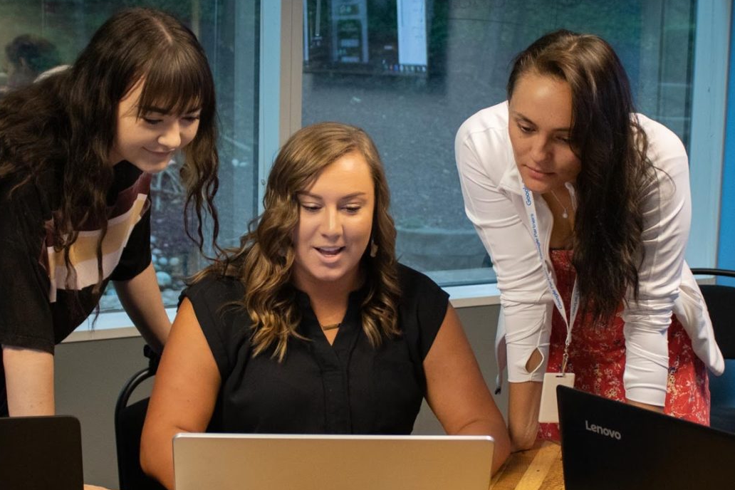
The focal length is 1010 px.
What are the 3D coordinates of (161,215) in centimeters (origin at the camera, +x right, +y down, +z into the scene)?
(-70, -10, 344)

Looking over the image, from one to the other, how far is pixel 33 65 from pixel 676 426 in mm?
2447

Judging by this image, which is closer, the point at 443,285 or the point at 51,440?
the point at 51,440

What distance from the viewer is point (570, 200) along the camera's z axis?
197 centimetres

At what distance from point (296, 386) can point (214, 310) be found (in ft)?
0.70

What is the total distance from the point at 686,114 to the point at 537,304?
2657 millimetres

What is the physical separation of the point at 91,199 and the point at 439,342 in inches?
28.3

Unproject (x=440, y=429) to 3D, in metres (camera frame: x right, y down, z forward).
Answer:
(0.27, 0.69, 3.78)

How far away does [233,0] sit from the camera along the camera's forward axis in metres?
3.46

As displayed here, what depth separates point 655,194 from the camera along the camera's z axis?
6.06 ft

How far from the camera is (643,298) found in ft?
6.40

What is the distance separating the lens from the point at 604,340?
2.11 metres

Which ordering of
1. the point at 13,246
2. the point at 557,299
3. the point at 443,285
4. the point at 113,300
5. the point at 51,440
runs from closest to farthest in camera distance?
the point at 51,440
the point at 13,246
the point at 557,299
the point at 113,300
the point at 443,285

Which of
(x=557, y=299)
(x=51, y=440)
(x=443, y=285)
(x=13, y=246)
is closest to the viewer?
(x=51, y=440)

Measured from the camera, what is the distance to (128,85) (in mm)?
1583

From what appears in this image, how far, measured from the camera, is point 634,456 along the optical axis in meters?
1.36

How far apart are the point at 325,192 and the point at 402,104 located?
6.99 feet

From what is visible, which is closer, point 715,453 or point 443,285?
point 715,453

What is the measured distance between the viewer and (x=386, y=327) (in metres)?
1.92

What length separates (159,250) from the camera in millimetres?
3451

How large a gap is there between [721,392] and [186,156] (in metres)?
2.75

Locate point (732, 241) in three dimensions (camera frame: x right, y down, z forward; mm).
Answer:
(1450, -12, 4076)

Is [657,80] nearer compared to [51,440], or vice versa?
[51,440]
